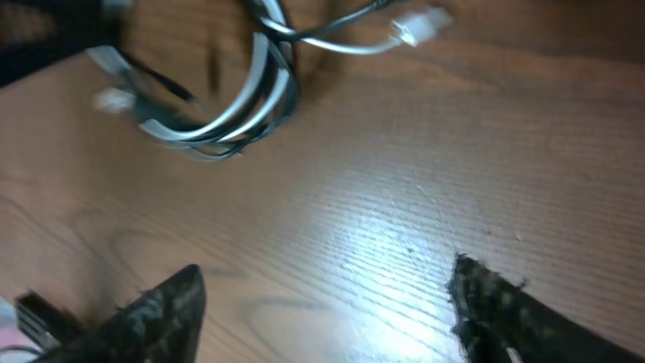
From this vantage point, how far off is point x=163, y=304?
7.5 cm
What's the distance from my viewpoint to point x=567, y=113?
17.2 cm
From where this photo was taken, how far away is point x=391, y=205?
22.6 cm
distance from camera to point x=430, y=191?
21.2 cm
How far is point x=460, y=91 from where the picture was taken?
19.4 cm
